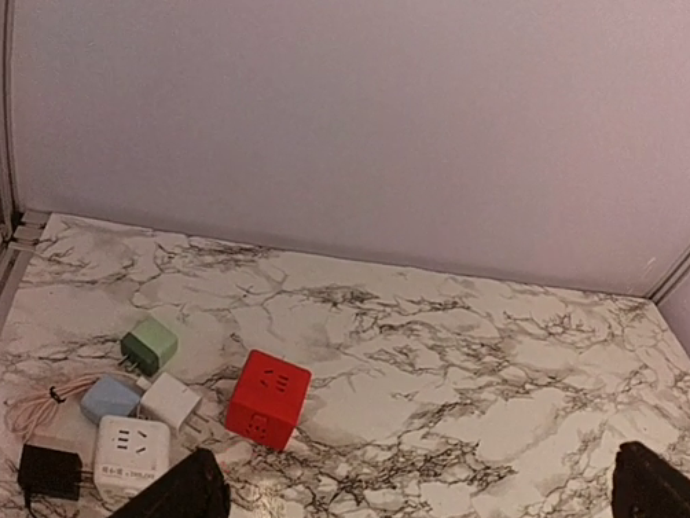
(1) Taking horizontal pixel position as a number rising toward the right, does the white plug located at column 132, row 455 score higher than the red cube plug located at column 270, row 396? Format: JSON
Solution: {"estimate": "no"}
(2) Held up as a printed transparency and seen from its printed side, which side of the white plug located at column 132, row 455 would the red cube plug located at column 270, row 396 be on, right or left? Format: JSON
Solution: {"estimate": "right"}
